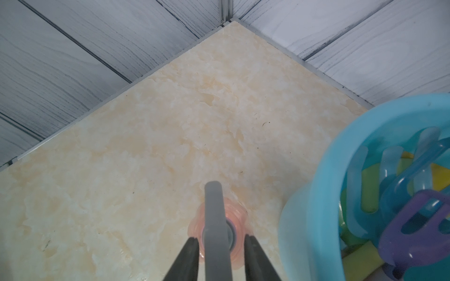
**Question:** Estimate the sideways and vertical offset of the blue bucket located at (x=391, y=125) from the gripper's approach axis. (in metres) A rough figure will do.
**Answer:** The alignment correction needed for the blue bucket located at (x=391, y=125) in the end effector's frame is 0.13 m to the right and 0.05 m up.

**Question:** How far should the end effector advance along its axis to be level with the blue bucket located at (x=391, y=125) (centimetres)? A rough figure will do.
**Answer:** Along the gripper's pointing direction, the blue bucket located at (x=391, y=125) lies ahead of the fingertips by 5 cm.

